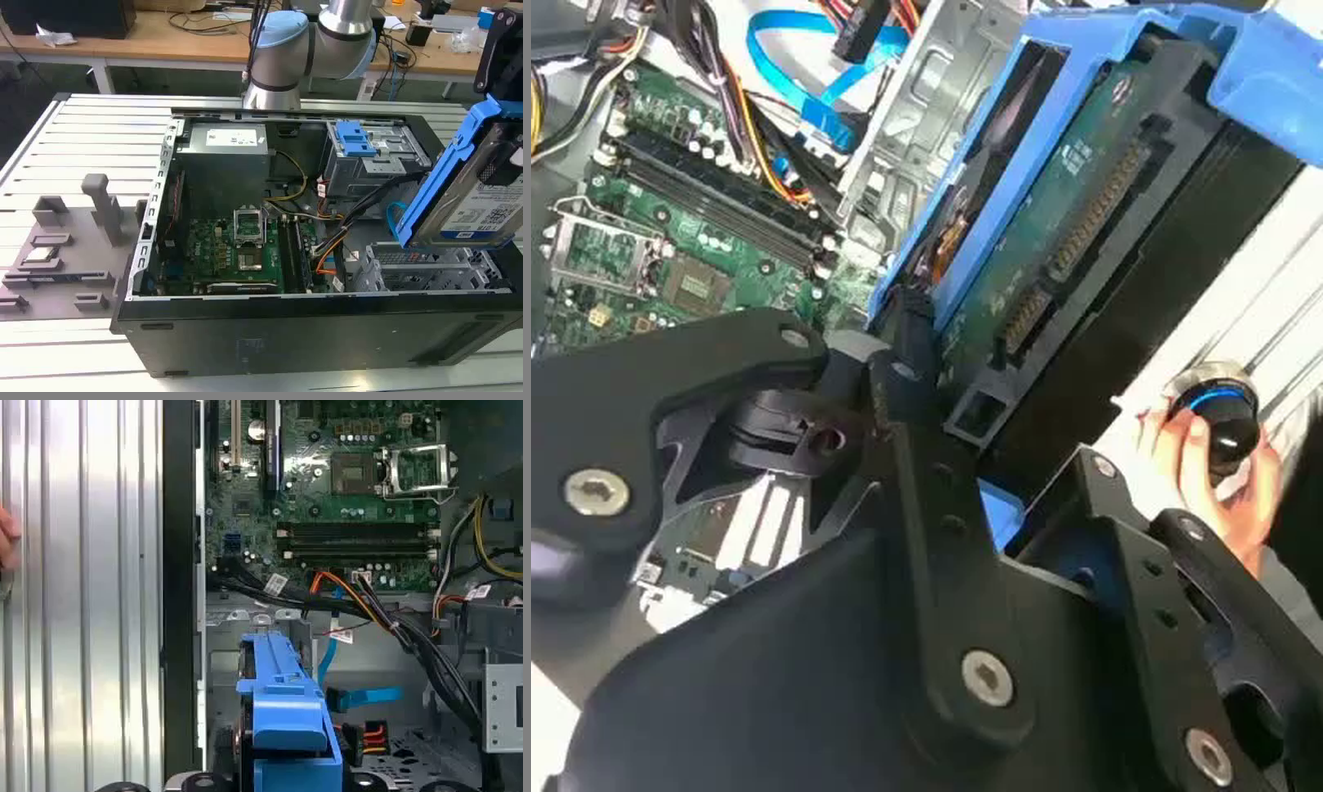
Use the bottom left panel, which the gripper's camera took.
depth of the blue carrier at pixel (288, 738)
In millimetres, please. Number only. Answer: 111
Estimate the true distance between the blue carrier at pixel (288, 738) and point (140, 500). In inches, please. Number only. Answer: 15.6
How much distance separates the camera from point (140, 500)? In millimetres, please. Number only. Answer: 461
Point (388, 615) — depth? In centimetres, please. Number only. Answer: 39.9
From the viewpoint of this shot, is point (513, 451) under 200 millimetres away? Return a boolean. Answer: False
